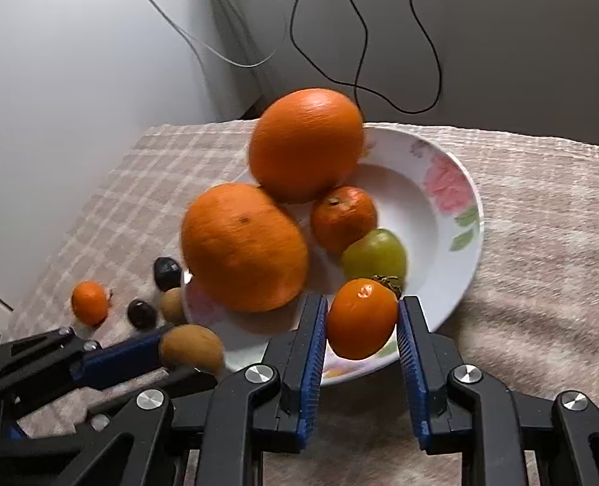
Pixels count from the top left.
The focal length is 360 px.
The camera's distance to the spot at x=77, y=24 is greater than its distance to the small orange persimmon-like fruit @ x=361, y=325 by 0.26 m.
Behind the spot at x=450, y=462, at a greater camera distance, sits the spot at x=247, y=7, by 0.42 m.
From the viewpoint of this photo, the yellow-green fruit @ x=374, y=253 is 0.17 m away.
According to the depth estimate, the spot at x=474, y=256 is 0.15 m from the camera.
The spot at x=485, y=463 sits 0.05 m from the camera.
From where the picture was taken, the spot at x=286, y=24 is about 0.53 m away.
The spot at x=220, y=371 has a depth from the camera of 0.13 m.
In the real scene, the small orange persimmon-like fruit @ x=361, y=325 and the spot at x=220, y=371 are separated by 0.06 m, point to point.
